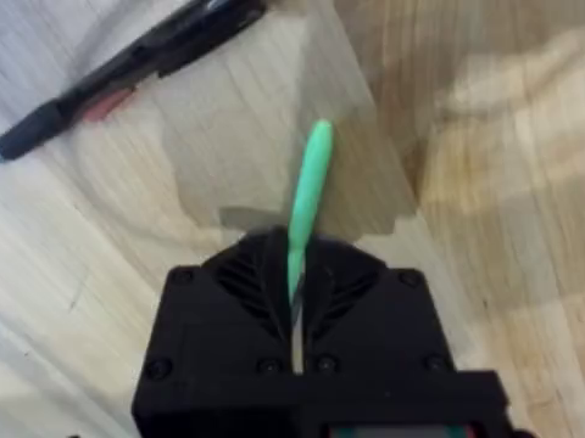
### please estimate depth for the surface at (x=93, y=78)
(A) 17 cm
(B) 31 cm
(A)

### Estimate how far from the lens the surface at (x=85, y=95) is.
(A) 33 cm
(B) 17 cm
(B)

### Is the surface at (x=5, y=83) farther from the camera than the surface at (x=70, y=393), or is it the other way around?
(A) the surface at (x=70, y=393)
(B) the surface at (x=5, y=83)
(A)

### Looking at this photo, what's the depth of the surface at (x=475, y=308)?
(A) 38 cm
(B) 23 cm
(B)

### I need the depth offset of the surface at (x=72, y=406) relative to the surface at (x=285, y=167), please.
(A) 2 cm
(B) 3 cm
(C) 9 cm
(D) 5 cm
(C)

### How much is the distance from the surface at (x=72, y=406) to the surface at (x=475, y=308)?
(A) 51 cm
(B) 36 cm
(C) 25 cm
(C)

